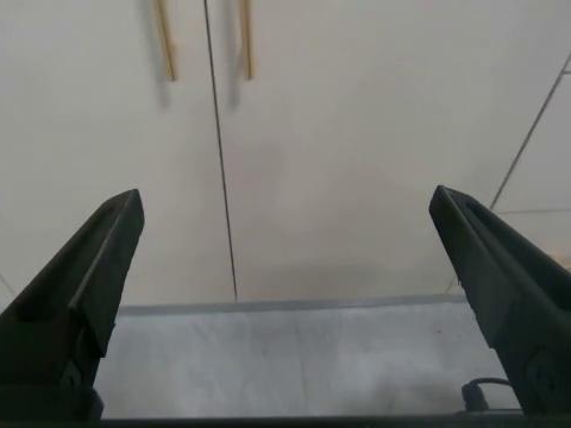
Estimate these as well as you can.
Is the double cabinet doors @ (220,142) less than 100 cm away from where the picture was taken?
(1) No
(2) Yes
2
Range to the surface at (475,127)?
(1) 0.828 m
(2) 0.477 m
2
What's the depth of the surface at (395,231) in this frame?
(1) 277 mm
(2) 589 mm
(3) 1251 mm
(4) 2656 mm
2
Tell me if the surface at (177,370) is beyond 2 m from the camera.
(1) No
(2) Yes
1
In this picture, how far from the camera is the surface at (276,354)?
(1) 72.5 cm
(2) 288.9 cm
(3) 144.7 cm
1
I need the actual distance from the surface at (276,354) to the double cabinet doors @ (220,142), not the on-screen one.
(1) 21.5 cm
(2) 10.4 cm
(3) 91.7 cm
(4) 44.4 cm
4
